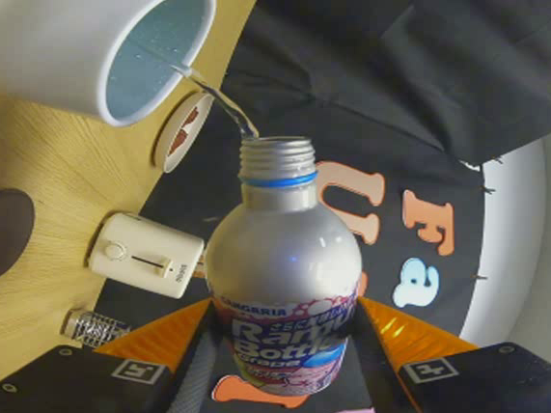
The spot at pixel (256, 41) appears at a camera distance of 80 centimeters.
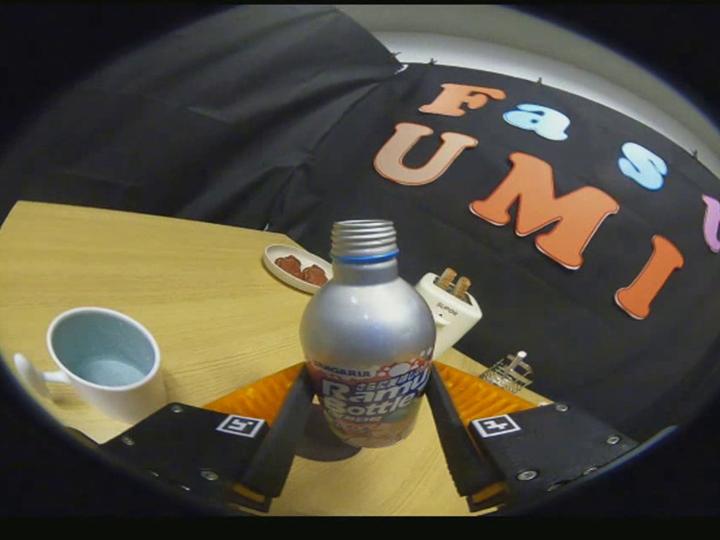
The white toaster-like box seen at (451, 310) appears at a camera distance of 41 centimeters.
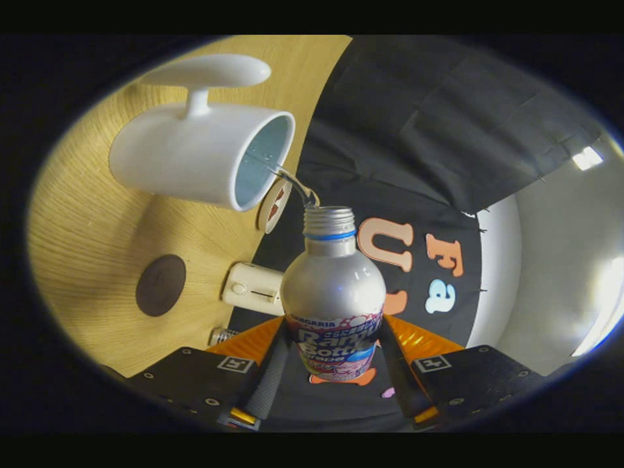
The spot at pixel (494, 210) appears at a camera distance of 128 centimeters.
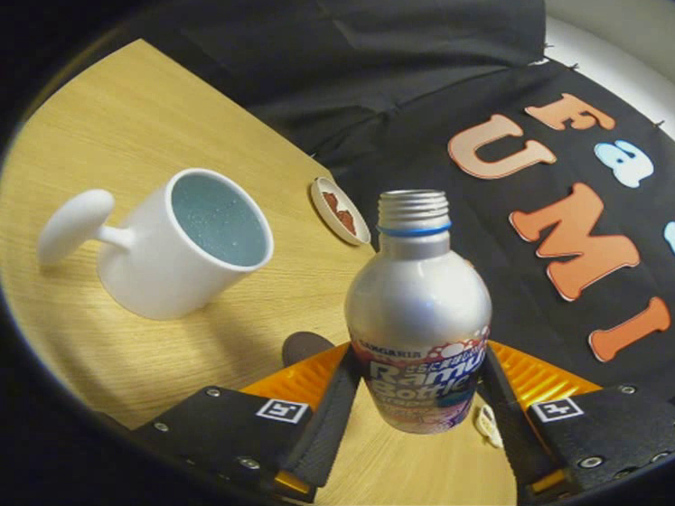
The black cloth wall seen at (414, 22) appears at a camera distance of 59 centimeters.
